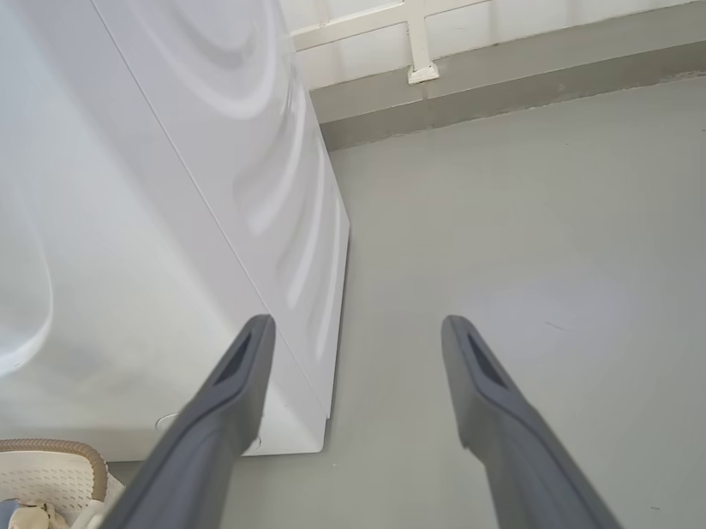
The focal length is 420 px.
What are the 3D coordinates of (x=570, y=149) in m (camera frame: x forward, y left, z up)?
(0.734, -0.378, 0.201)

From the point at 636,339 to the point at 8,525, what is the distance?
0.68 meters

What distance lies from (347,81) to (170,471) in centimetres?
108.7

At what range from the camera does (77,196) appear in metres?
0.22

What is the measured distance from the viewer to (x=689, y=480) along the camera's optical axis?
13.76 inches

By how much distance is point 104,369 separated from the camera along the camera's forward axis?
1.132 ft

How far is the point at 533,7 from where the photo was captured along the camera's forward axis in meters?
0.94

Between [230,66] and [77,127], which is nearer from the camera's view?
[77,127]

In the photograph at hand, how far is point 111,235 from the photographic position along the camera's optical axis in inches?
9.51

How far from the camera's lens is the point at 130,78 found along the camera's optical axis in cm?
22.3

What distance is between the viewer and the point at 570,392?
0.43m

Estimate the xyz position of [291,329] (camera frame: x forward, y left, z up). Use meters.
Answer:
(0.401, 0.058, -0.062)

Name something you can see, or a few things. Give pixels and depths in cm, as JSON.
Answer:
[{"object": "railing", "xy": [421, 20], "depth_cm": 86.0}]

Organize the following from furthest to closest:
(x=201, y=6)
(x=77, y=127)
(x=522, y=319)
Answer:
1. (x=522, y=319)
2. (x=201, y=6)
3. (x=77, y=127)

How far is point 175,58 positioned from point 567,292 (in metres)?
0.49

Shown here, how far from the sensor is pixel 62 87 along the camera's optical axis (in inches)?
7.25

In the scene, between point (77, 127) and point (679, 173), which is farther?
point (679, 173)

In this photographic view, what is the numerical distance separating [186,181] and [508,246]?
0.47 m
